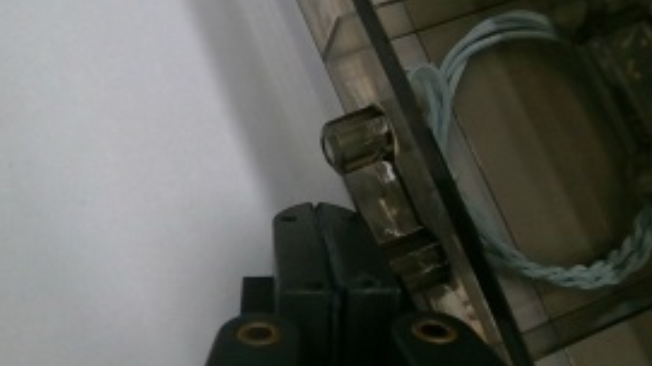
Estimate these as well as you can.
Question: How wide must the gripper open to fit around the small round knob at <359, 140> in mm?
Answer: 12

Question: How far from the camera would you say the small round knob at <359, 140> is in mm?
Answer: 85

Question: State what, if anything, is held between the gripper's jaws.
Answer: Nothing; the jaws are closed and empty

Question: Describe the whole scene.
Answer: A black gripper with closed jaws reaches in from the bottom, next to a smoky, see-through plastic container with short cylindrical pieces on its side. A loop of light blue cord, partly twisted, is seen in the container area on the right. The left side of the view is a plain, pale grey surface.

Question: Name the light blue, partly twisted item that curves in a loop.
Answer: A cord or cable

